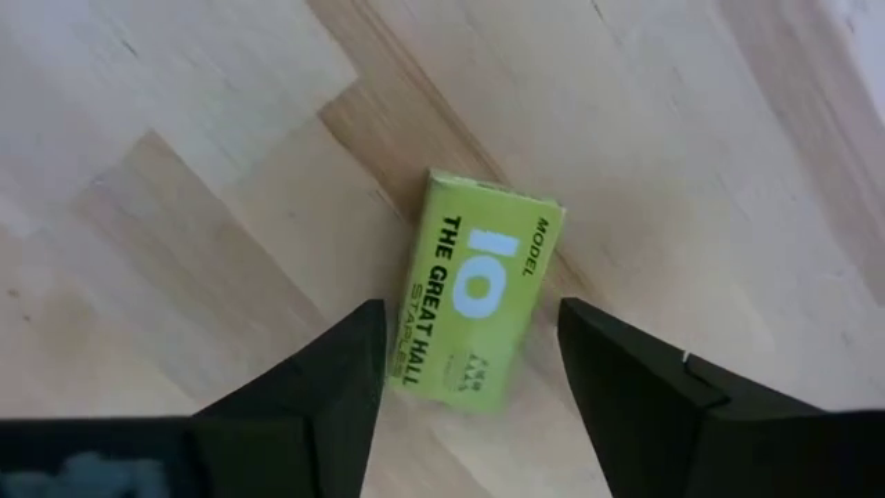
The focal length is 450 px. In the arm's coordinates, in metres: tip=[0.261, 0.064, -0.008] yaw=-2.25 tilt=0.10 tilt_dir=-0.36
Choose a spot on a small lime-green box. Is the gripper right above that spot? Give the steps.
Small lime-green box: pixel (490, 227)
Spot straight below the gripper: (483, 324)
Gap right in the image ≈ 0.001 m
Gap up in the image ≈ 0.026 m
Image right, in the arm's axes = (cos(yaw), sin(yaw)) = (cos(-2.25), sin(-2.25)) = (-0.628, -0.778)
Image up, in the arm's axes = (-sin(yaw), cos(yaw)) = (0.778, -0.628)
Move = gap right × image right + gap up × image up = 0.001 × (-0.628, -0.778) + 0.026 × (0.778, -0.628) = (0.020, -0.017) m
New position = tip + move = (0.261, 0.064) + (0.020, -0.017) = (0.281, 0.047) m
Distance to move = √(0.020² + (-0.017)²) = 0.026 m
Lined up (within 0.02 m)? 0.026 ≥ 0.02, so no
